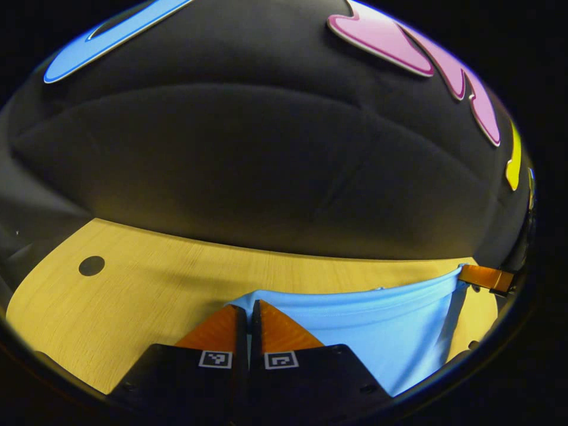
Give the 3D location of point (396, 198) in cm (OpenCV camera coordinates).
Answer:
(15.1, -2.2, 21.9)

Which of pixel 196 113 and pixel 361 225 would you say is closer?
pixel 196 113

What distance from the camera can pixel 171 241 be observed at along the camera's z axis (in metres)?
0.28

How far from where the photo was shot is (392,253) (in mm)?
319

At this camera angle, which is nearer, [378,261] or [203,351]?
[203,351]

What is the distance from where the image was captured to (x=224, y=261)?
26.9 centimetres

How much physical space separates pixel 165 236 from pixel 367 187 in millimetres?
319

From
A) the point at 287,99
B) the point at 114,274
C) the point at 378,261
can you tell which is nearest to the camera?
the point at 287,99

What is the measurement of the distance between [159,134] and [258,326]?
0.21 metres

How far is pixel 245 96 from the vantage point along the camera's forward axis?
0.13 m

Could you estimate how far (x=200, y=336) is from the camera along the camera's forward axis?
0.07 m

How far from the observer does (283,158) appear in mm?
178

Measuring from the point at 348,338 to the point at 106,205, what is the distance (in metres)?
0.44

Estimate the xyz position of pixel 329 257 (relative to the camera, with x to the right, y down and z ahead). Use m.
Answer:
(0.083, 0.087, 0.318)

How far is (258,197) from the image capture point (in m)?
0.22

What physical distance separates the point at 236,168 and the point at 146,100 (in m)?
0.13

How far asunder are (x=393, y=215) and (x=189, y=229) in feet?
1.01

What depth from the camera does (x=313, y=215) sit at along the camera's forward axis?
9.46 inches

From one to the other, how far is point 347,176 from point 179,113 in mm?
184

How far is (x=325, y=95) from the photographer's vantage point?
127 mm

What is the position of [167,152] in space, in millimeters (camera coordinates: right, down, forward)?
(-121, -76, 165)

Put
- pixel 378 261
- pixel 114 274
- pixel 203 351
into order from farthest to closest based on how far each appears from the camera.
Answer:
1. pixel 378 261
2. pixel 114 274
3. pixel 203 351

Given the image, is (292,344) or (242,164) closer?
(292,344)
